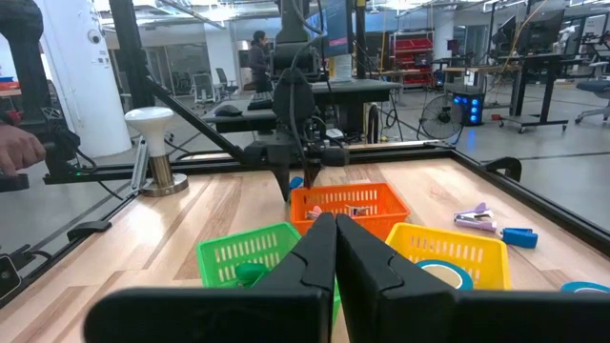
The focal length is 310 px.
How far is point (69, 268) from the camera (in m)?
0.420
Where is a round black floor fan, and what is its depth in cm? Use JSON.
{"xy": [441, 125], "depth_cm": 340.6}
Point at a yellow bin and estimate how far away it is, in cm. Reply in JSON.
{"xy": [477, 252], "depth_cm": 32.8}
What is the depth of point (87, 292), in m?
0.371
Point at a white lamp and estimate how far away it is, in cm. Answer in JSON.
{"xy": [147, 119], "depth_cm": 59.6}
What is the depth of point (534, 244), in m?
0.394
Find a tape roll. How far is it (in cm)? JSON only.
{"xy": [443, 270], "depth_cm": 33.0}
